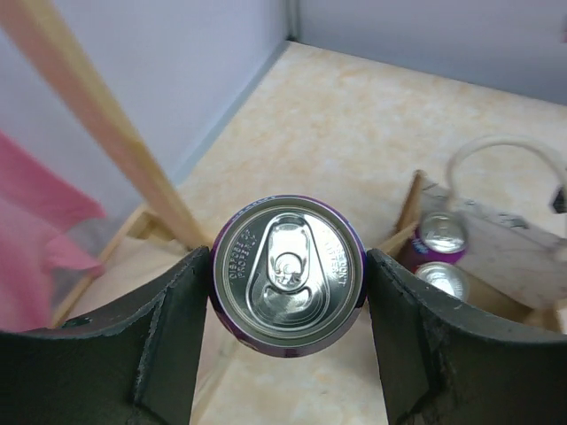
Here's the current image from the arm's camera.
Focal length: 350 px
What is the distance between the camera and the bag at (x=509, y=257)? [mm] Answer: About 419 millimeters.
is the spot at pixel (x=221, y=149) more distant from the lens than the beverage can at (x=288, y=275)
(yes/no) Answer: Yes.
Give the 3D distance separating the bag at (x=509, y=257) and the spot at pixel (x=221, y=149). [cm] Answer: About 49.3 centimeters.
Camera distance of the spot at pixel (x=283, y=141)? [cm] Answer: About 64.9 centimeters.
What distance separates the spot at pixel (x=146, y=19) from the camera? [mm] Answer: About 481 millimeters.
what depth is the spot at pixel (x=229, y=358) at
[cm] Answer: About 46.1 centimeters.
